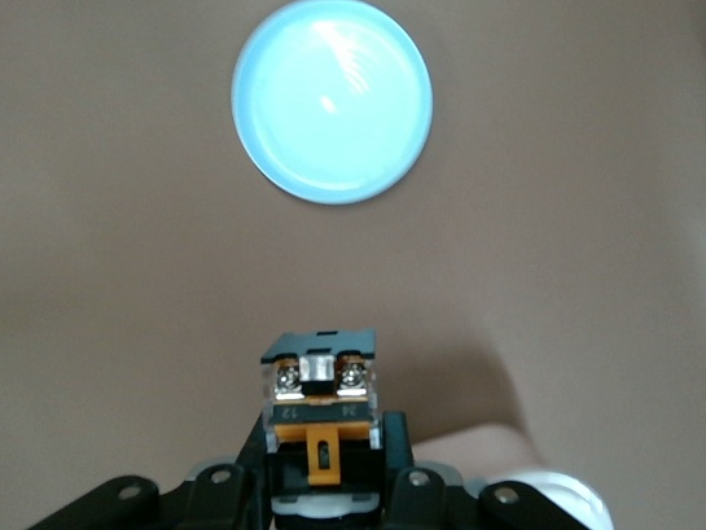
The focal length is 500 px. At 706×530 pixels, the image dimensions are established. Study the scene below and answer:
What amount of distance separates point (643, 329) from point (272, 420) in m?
0.509

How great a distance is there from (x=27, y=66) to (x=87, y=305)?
0.785 feet

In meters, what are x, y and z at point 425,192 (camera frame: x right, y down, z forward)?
(0.072, -0.072, 0.499)

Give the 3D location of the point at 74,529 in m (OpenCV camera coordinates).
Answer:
(-0.054, 0.052, 0.098)

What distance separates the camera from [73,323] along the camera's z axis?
0.531 meters

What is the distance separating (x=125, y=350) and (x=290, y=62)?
0.341 m

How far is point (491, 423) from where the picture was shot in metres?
0.538

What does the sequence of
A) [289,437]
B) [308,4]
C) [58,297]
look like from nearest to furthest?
1. [289,437]
2. [308,4]
3. [58,297]

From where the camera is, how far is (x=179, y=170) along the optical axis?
0.501 meters

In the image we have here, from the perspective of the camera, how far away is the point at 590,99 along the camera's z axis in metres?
0.479

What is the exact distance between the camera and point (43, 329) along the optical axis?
0.533 meters

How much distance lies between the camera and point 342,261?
0.512 meters

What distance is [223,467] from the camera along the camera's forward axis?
12.2cm

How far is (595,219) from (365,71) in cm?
27.1

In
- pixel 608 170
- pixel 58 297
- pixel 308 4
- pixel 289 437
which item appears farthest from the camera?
pixel 58 297

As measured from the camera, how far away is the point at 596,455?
0.542 meters

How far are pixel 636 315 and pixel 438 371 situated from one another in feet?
0.704

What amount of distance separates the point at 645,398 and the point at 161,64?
0.604 meters

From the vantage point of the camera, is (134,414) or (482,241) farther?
(134,414)

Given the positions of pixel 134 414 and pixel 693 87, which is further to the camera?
pixel 134 414

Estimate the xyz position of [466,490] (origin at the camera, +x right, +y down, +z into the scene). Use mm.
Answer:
(28, 56, 123)

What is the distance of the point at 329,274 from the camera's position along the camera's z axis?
51.5 cm

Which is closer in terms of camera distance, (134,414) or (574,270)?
(574,270)
